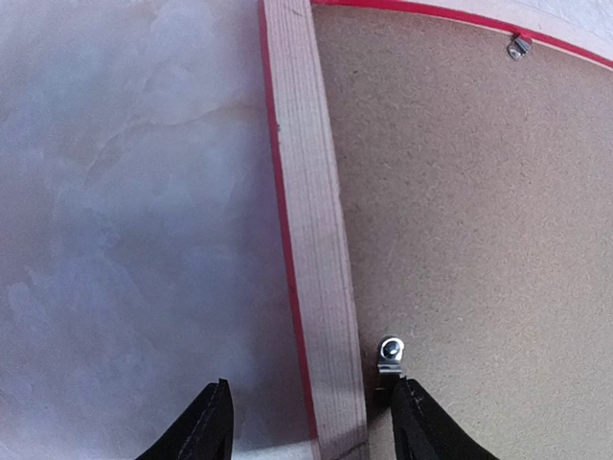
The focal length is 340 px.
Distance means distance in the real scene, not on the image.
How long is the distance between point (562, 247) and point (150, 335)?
166 millimetres

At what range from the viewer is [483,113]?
0.381 feet

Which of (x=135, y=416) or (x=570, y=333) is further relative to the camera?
(x=570, y=333)

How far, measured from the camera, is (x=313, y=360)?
9.5cm

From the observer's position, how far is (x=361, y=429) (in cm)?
9.5

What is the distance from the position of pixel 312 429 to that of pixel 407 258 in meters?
0.06

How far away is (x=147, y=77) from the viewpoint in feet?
0.33

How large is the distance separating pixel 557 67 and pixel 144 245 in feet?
0.67

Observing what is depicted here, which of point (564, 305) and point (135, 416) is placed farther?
point (564, 305)

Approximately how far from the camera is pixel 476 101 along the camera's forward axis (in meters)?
0.12

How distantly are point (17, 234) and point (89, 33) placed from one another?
79 millimetres

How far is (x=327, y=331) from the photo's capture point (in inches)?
3.78

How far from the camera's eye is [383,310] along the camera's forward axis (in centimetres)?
10.6

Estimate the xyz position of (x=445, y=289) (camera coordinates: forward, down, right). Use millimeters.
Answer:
(110, 20, 48)

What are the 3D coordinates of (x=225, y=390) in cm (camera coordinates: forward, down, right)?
(9.0, 4.7, -2.4)

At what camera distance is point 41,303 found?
0.295ft

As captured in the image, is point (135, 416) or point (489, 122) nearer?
point (135, 416)
